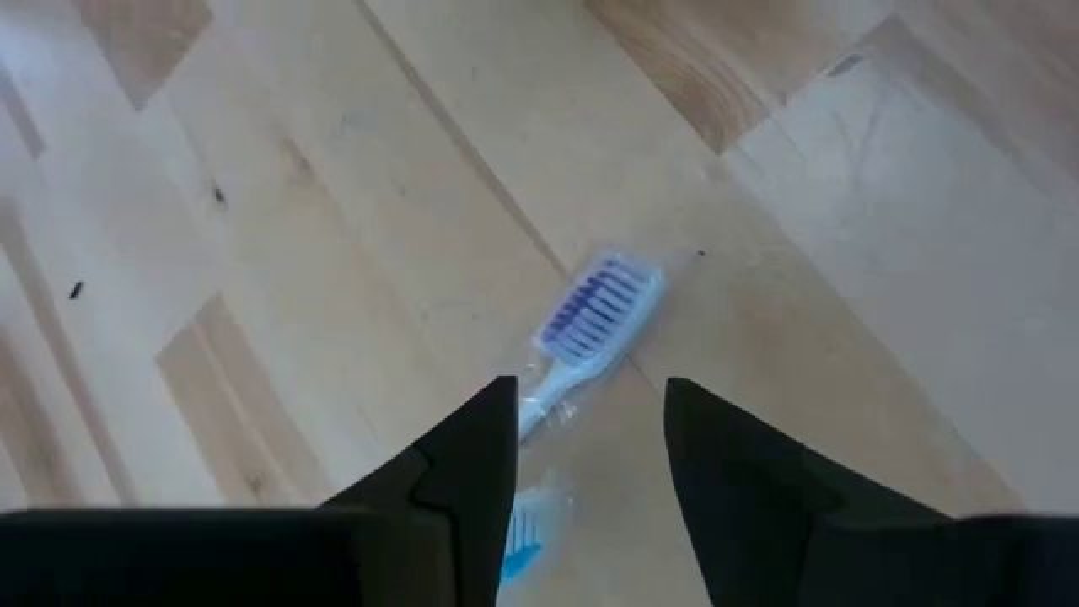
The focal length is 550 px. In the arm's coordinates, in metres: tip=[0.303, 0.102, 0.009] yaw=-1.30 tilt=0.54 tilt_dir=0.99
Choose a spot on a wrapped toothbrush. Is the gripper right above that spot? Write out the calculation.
Wrapped toothbrush: at (582, 326)
Going straight down, the gripper lands at: (616, 386)
Offset right in the picture ≈ -0.008 m
Offset up in the picture ≈ 0.014 m
Picture right, in the arm's axes = (cos(yaw), sin(yaw)) = (cos(-1.30), sin(-1.30)) = (0.267, -0.964)
Picture up, in the arm's axes = (-sin(yaw), cos(yaw)) = (0.964, 0.267)
Move = offset right × picture right + offset up × picture up = -0.008 × (0.267, -0.964) + 0.014 × (0.964, 0.267) = (0.011, 0.011) m
New position = tip + move = (0.303, 0.102) + (0.011, 0.011) = (0.314, 0.113) m
Distance to move = √(0.011² + 0.011²) = 0.016 m
Lined up (within 0.02 m)? 0.016 < 0.02, so yes
